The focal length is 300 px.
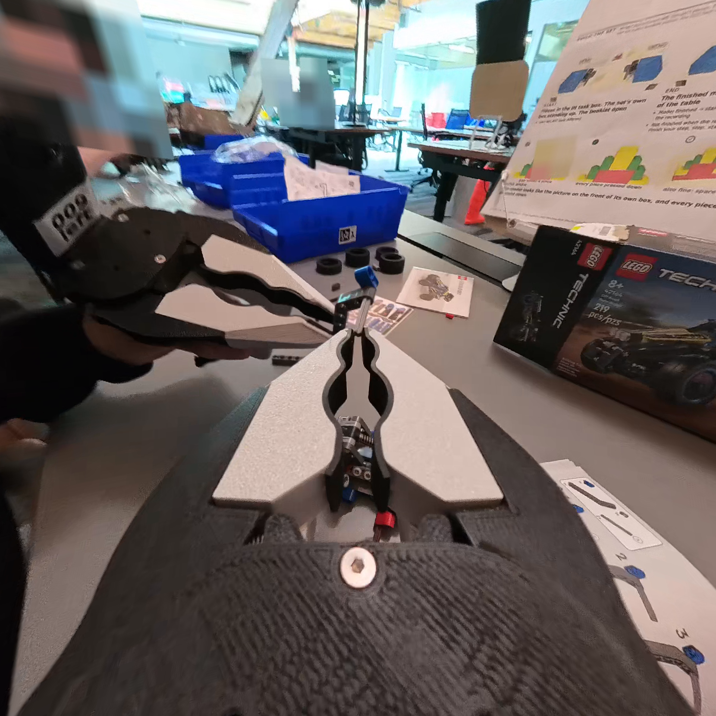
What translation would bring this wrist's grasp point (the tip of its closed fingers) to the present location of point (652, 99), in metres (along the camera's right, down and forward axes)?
(0.323, -0.268, 0.176)

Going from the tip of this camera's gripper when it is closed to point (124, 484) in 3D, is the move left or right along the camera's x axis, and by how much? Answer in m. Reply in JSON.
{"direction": "left", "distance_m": 0.167}

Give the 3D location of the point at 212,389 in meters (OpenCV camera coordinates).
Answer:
(-0.141, 0.031, 0.291)

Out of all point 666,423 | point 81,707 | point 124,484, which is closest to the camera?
point 81,707

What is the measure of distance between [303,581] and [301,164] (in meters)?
0.77

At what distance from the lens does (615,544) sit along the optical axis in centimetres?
18.4

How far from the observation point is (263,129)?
3642 mm

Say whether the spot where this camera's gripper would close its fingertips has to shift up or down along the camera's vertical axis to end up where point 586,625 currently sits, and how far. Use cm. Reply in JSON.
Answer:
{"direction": "down", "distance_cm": 5.3}

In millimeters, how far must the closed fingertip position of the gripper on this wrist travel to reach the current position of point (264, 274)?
75

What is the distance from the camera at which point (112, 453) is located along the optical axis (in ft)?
0.77

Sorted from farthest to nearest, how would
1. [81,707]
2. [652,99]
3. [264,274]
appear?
[652,99]
[264,274]
[81,707]

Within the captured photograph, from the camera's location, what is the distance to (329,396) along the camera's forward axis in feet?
0.31

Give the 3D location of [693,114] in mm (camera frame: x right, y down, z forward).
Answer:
(340, -247, 305)

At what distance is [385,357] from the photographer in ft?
0.36

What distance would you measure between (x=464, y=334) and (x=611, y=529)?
0.792 ft

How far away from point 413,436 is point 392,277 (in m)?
0.46

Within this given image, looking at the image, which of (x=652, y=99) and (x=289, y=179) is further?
(x=289, y=179)

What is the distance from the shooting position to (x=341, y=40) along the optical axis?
492.3 cm

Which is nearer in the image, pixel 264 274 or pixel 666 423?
pixel 264 274

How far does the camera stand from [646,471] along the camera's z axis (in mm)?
246

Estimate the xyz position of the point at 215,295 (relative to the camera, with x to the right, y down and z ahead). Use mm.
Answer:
(-82, -36, 174)

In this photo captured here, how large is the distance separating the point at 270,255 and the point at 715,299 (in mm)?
328

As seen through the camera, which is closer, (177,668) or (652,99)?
(177,668)

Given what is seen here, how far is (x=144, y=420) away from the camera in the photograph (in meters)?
0.26

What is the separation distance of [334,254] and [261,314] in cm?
43.8

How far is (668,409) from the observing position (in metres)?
0.28

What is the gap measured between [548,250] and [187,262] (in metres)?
0.31
